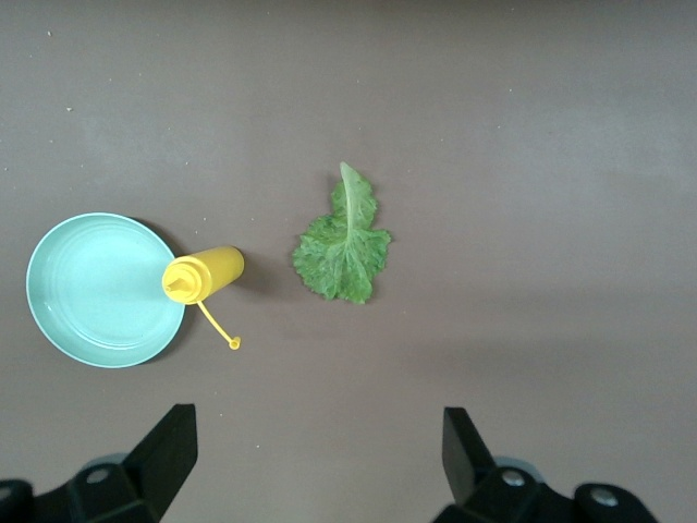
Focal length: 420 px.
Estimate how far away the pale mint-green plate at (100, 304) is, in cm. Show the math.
Physical span ≈ 19.7 cm
Edge pixels: (86, 215), (120, 367)
Apparent span = √((120 - 86)² + (367 - 215)²) = 156 px
Distance from the camera = focal length × physical span / apparent span = 420 × 19.7 / 156 = 53.0 cm
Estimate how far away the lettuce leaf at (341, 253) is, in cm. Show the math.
Physical span ≈ 13.8 cm
Edge pixels: (319, 293), (373, 199)
Apparent span = √((373 - 319)² + (293 - 199)²) = 108 px
Distance from the camera = focal length × physical span / apparent span = 420 × 13.8 / 108 = 53.7 cm
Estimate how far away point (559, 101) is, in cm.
51.6
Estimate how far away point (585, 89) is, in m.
0.51
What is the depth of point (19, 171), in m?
0.53
